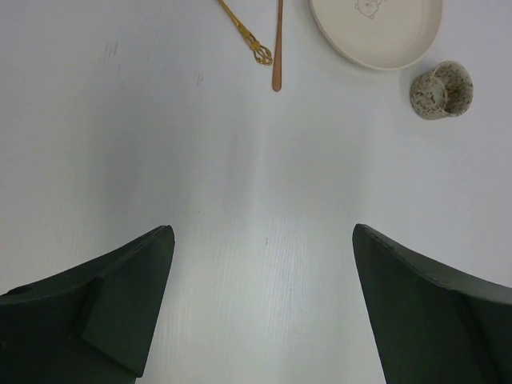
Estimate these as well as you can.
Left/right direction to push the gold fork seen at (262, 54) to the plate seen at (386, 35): right.
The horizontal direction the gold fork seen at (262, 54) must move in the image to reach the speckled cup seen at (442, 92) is right.
